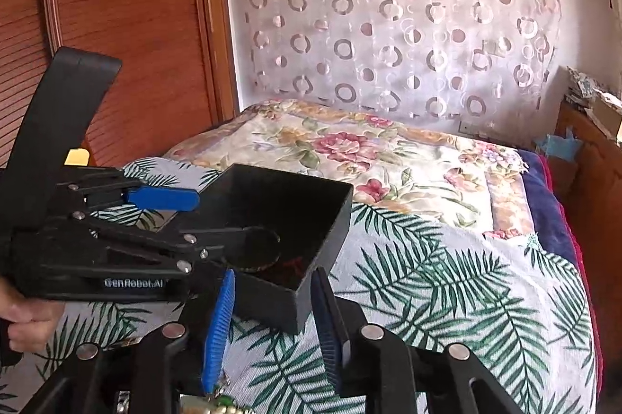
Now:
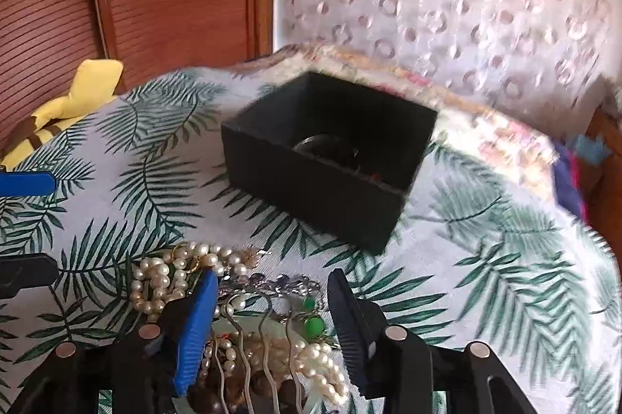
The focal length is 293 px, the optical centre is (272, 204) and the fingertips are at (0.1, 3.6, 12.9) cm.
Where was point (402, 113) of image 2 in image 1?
[318, 192]
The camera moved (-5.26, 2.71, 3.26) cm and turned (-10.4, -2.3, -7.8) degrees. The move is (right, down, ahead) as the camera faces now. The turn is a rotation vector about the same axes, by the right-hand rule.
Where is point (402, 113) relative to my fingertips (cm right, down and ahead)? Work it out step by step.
Same point in image 1: (318, 192)
Lens distortion: too large to triangulate
Depth ≈ 22.3 cm
Right of the camera ≈ 11.0 cm
Down from the camera ≈ -7.8 cm
Offset = (right, down, depth) - fingertips = (11.0, -7.8, 22.3) - (0.1, 3.6, 12.9) = (10.9, -11.4, 9.4) cm
Would the fingertips close on that exact spot? no
